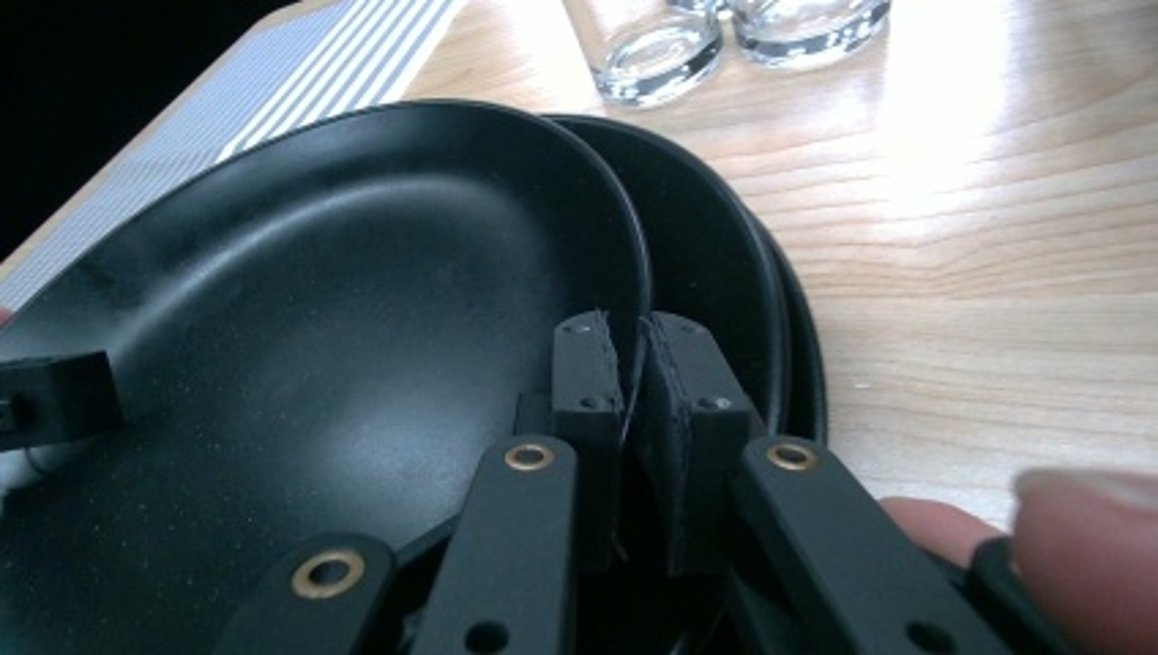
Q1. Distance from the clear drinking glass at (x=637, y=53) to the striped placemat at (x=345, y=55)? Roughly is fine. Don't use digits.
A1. twelve inches

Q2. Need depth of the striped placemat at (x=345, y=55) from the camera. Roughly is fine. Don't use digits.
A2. seventeen inches

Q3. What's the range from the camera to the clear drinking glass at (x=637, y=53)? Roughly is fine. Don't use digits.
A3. nine inches

